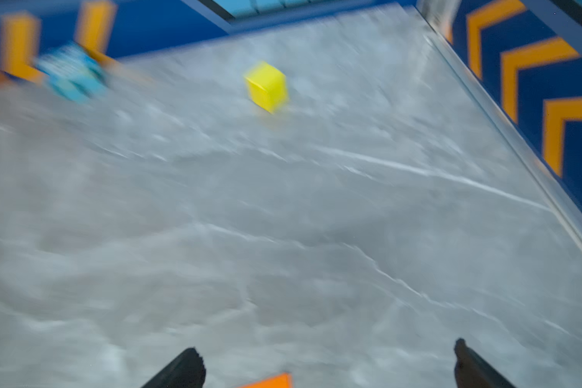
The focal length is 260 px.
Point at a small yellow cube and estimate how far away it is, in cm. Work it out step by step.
Pixel: (264, 79)
Endpoints: (252, 99), (282, 73)
Apparent size = sqrt((282 - 252)^2 + (99 - 73)^2) = 40 px
Physical size: about 4.3 cm
Distance = focal length * physical size / apparent size = 260 * 4.3 / 40 = 27.9 cm
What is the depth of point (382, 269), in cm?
21.3
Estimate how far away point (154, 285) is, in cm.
21.1
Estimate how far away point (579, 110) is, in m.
0.26
